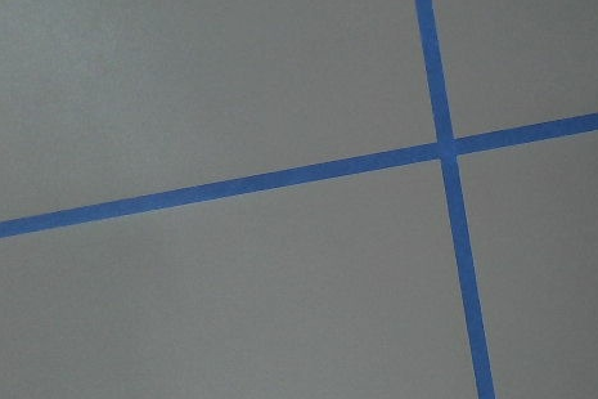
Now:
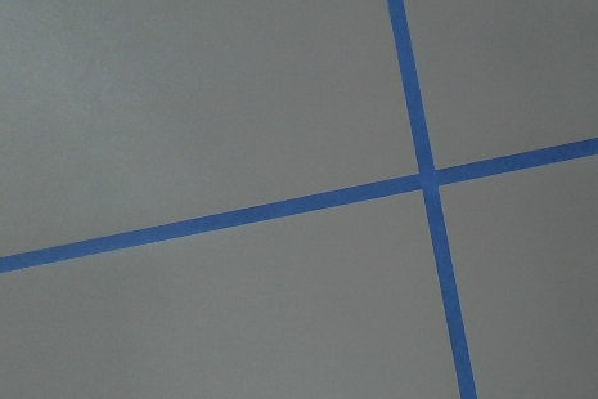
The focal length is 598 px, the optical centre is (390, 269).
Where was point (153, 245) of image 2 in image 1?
[157, 211]
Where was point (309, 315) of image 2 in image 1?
[319, 288]
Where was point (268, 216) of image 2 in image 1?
[278, 184]
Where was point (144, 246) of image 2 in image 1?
[148, 212]
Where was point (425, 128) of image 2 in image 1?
[444, 94]
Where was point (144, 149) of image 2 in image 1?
[150, 111]
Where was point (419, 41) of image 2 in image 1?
[441, 3]
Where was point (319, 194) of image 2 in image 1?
[332, 162]
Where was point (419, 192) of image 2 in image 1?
[437, 162]
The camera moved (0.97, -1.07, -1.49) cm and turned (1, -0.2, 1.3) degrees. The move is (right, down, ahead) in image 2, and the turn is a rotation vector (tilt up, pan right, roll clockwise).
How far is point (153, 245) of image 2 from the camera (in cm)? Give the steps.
In image 1: (157, 211)
Lens distortion: small
With the camera's turn undone = (157, 211) rotated by (-1, 0.2, -1.3) degrees = (159, 227)
Parallax in y = 227 - 245 = -18 px
Pixels from centre = 227 - 269 = -42 px
Depth = (focal length * move down - pixels from centre * move ahead) / parallax = (598 * (-1.07) - (-42) * (-1.49)) / (-18) = (-639.86 - 62.58) / (-18) = -702.44 / (-18) = 39.0 cm
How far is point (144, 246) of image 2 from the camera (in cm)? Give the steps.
In image 1: (148, 212)
Lens distortion: small
With the camera's turn undone = (148, 212) rotated by (-1, 0.2, -1.3) degrees = (150, 228)
Parallax in y = 228 - 246 = -18 px
Pixels from centre = 228 - 269 = -41 px
Depth = (focal length * move down - pixels from centre * move ahead) / parallax = (598 * (-1.07) - (-41) * (-1.49)) / (-18) = (-639.86 - 61.09) / (-18) = -700.95 / (-18) = 38.9 cm
